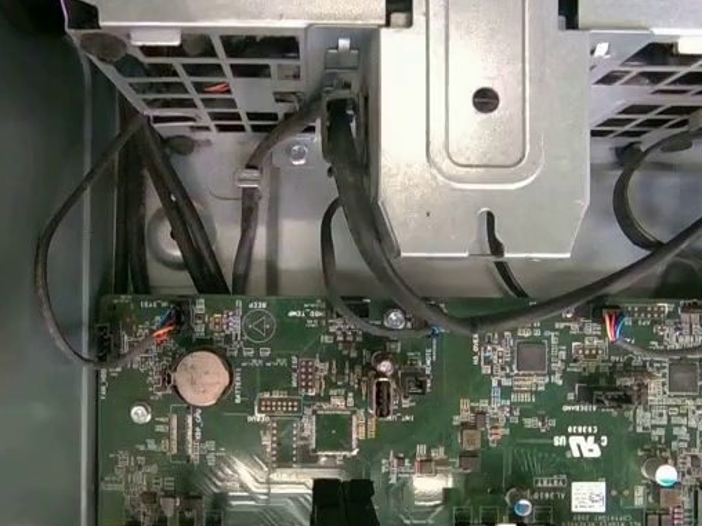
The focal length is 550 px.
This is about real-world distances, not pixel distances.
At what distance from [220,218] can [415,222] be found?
0.117 metres

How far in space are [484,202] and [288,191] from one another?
4.33 inches

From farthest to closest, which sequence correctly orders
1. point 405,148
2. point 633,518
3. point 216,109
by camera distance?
1. point 633,518
2. point 216,109
3. point 405,148

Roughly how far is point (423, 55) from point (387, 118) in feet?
0.054

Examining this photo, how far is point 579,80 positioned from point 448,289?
0.350 feet

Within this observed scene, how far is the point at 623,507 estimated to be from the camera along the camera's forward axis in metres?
0.209

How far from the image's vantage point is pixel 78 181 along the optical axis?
0.187 metres

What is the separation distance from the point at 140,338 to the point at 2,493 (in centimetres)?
7.2

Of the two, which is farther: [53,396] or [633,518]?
[633,518]

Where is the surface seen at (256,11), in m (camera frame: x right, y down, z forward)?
(-0.022, -0.058, 0.128)

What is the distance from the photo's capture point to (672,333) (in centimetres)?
21.4

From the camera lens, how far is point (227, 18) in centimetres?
12.8

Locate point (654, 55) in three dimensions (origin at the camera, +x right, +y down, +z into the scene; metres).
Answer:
(0.079, -0.054, 0.150)

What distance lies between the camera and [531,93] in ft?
0.424

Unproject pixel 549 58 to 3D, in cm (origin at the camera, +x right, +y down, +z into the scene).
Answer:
(4.5, -4.7, 13.0)

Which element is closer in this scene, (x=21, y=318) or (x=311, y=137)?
(x=21, y=318)

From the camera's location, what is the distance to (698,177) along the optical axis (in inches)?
9.20

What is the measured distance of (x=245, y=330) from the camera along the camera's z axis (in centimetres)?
20.2

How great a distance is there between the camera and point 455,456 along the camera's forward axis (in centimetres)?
20.5

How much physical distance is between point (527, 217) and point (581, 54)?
40mm

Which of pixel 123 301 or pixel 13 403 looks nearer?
pixel 13 403

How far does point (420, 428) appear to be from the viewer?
205 millimetres

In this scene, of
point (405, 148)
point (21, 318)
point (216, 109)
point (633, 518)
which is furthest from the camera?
point (633, 518)
